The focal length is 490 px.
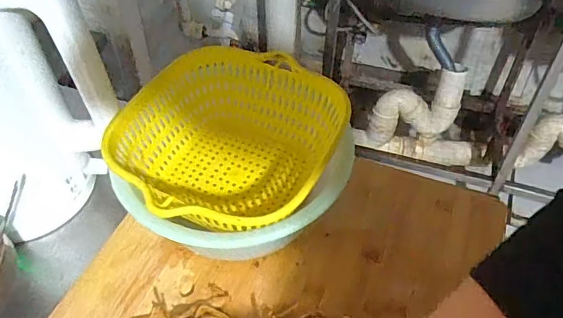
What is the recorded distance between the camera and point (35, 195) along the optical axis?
0.511 meters

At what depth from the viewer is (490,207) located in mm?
506

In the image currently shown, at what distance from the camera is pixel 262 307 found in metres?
0.439

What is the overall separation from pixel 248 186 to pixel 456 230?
214mm

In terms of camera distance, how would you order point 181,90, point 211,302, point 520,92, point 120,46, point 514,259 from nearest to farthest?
1. point 514,259
2. point 211,302
3. point 181,90
4. point 120,46
5. point 520,92

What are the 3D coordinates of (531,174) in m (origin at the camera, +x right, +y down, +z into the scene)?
(0.778, 0.049, 1.509)

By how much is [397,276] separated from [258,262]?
0.436 feet

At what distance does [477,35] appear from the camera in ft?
4.614

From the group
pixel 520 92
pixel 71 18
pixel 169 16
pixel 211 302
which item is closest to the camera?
pixel 71 18

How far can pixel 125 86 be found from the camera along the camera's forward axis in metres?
0.853

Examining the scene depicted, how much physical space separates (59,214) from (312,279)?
0.920ft

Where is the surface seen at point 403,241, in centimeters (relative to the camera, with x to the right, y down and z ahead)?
(12.3, 8.3, 48.9)

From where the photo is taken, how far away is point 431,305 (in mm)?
435

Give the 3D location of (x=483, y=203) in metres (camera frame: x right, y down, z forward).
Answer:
(0.213, 0.046, 0.512)

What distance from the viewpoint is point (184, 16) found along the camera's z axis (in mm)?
1154

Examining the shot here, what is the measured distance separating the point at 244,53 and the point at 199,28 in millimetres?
735

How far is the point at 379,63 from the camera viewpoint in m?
1.637

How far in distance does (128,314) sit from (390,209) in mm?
279

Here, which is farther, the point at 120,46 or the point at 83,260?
the point at 120,46

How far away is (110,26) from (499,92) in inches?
48.13

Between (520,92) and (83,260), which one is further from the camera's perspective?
(520,92)

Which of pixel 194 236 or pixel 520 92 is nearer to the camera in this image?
pixel 194 236

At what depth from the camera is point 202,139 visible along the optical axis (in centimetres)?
52.3
